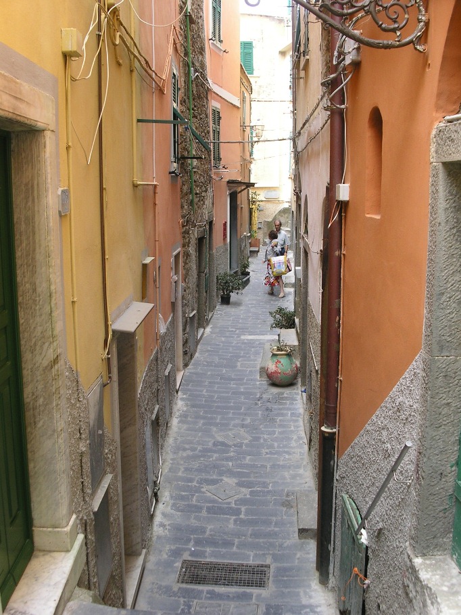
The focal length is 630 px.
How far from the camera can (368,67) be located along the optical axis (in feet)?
14.9

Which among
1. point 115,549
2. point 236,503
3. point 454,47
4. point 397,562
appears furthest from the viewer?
point 236,503

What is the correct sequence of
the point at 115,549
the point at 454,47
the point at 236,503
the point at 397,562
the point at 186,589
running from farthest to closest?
1. the point at 236,503
2. the point at 186,589
3. the point at 115,549
4. the point at 397,562
5. the point at 454,47

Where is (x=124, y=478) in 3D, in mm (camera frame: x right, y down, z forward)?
(-1044, 1688, 6203)

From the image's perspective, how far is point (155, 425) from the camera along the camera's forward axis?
314 inches

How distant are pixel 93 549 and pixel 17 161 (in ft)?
8.26

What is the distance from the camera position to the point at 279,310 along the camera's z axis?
44.1 ft

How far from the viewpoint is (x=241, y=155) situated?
81.6 feet

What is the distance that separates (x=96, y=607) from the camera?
3367 millimetres

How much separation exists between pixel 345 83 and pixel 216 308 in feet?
43.5

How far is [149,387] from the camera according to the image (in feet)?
23.9

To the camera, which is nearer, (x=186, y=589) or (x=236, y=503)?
(x=186, y=589)

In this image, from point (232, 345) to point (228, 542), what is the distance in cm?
755

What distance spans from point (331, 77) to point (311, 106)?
11.8 ft

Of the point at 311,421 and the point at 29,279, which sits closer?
the point at 29,279

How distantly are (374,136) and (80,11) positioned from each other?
2.19m

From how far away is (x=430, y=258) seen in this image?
3018 mm

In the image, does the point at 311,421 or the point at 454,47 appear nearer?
the point at 454,47

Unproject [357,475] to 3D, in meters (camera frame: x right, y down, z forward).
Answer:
(1.00, 1.33, 4.96)

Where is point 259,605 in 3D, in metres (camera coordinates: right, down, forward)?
(0.27, 2.78, 5.87)

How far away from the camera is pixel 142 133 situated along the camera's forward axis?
6.70 meters

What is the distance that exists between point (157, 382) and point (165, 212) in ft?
8.15

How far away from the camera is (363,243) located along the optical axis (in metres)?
4.80
